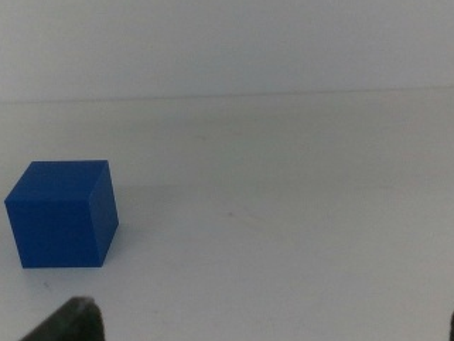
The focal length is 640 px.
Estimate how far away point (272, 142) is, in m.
0.556
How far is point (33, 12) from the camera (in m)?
0.615
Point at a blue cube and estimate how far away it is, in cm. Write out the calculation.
Location: (60, 203)
Opposite edges: (9, 215), (116, 213)
Apparent size = sqrt((116 - 9)^2 + (215 - 213)^2) = 107 px
Physical size ≈ 7.0 cm
Distance from the camera = focal length * physical size / apparent size = 640 * 7.0 / 107 = 41.9 cm
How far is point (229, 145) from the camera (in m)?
0.554
